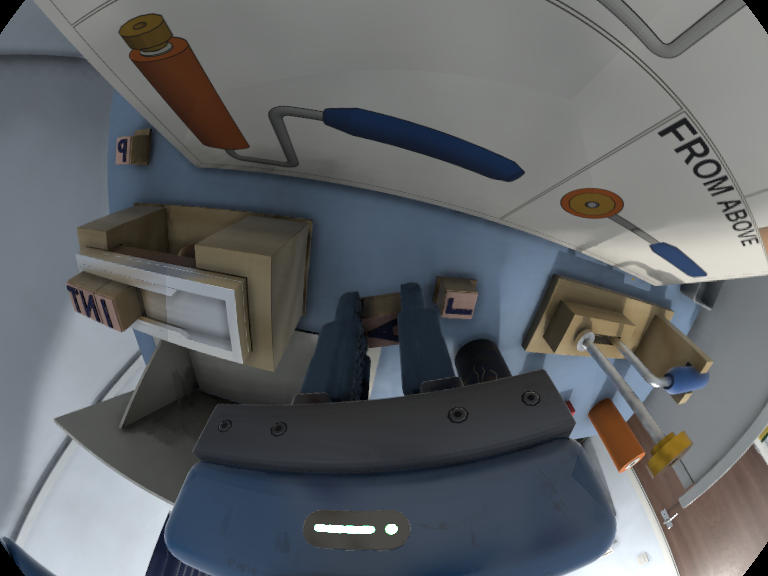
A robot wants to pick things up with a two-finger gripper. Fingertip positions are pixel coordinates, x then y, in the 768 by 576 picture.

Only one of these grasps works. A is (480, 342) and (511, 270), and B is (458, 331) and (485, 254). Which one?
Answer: B

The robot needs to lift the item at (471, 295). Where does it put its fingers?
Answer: [[446, 329], [468, 251]]

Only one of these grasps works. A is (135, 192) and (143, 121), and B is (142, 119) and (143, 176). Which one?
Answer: B

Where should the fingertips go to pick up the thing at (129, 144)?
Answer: [[127, 130], [154, 168]]

